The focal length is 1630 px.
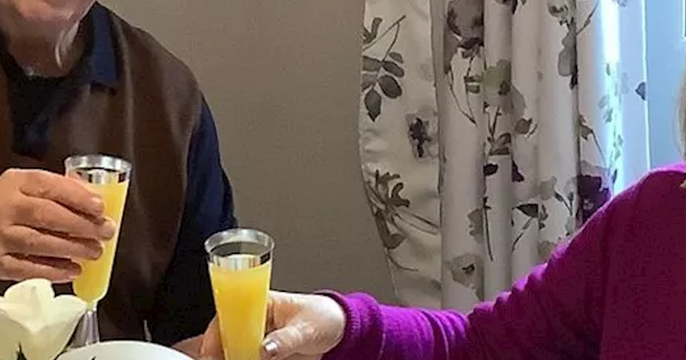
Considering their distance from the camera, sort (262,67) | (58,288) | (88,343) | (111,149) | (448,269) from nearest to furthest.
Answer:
(88,343) → (58,288) → (111,149) → (448,269) → (262,67)

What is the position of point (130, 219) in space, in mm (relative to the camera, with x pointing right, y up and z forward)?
(-263, -49, 2006)

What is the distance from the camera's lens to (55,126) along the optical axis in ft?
6.48

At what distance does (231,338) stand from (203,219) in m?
0.60

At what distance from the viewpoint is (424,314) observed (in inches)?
71.3

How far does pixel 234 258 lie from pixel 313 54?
146 centimetres

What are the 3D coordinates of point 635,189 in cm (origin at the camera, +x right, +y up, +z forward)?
(31, -1, 176)

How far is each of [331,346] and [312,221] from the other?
1.22 meters

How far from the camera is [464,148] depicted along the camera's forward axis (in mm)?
2331

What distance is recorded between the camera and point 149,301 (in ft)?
6.73

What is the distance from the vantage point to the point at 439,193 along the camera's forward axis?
2539 millimetres

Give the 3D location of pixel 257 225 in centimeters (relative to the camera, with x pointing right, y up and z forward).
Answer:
(-16, -9, 307)

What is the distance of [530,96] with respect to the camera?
88.2 inches

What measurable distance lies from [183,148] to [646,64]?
2.38ft

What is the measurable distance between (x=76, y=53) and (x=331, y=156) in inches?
35.4

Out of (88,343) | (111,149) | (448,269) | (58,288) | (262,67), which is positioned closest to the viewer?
(88,343)

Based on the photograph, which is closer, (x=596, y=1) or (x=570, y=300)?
(x=570, y=300)

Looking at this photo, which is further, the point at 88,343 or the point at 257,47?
the point at 257,47

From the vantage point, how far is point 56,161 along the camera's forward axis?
1.97m

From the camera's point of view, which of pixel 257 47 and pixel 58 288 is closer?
pixel 58 288

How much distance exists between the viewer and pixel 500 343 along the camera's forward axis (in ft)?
5.94

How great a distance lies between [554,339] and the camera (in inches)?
70.8

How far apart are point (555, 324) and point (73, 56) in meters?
0.69
